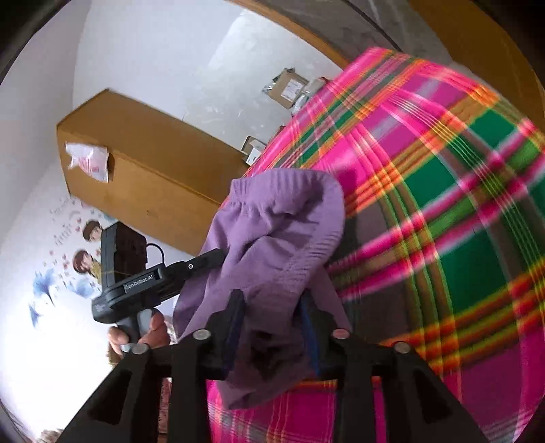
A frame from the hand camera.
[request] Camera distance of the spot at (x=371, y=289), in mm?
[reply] 134 mm.
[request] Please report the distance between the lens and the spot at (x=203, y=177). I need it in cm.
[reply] 120.9 cm.
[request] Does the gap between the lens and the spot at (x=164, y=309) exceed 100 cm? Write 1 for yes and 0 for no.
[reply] 1
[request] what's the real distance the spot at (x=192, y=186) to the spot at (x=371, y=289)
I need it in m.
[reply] 1.185 m.
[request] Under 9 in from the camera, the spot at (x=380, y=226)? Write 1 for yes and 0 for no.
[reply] 1
